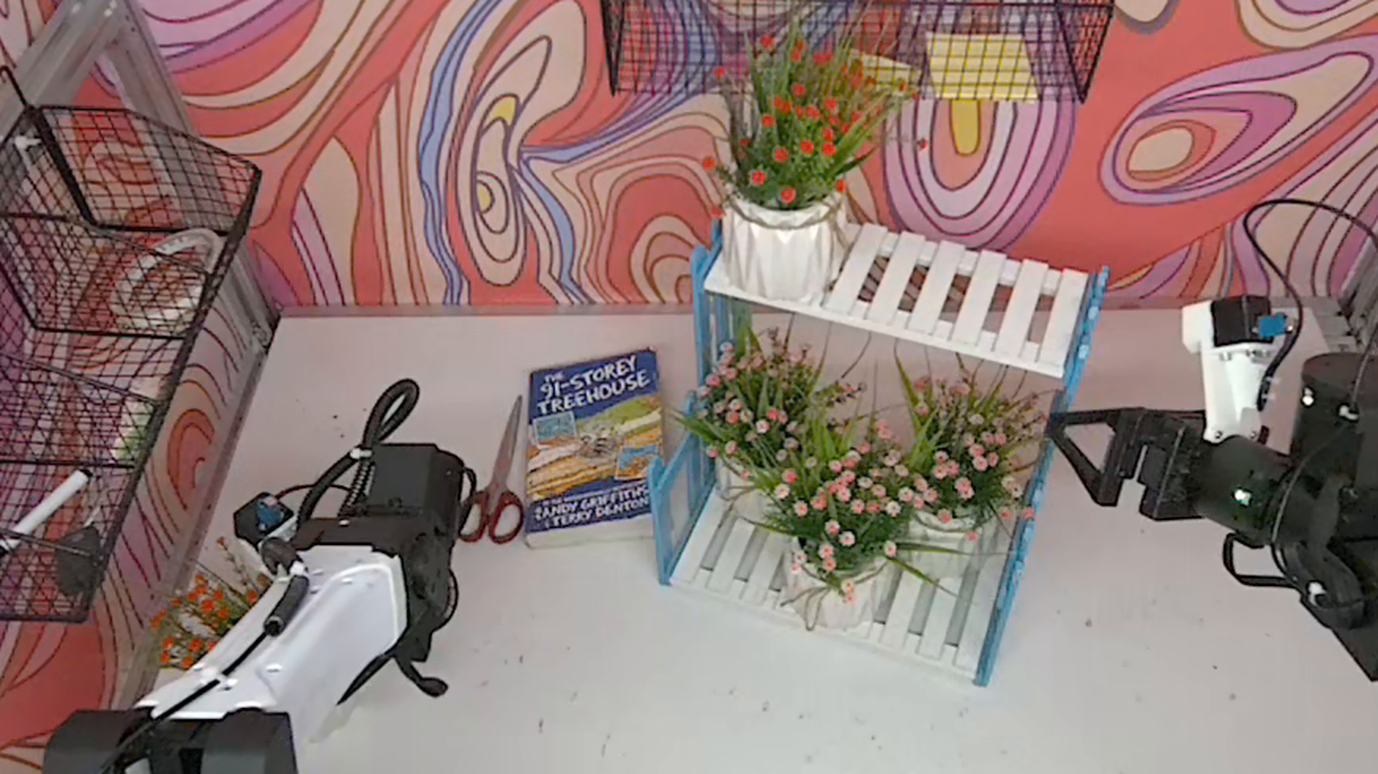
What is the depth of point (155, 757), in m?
0.483
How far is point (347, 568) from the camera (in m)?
0.623
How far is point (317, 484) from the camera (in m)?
0.808
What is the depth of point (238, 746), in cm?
45.7
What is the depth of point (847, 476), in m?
0.875
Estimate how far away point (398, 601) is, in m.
0.646
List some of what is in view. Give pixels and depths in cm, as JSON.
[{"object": "blue white wooden rack", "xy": [863, 464], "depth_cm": 88.2}, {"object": "blue treehouse book", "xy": [596, 465], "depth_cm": 106.7}]
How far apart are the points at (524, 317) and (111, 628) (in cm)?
48.8
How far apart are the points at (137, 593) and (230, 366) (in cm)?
28.1
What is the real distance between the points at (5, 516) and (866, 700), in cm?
63.4
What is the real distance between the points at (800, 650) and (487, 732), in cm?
26.2
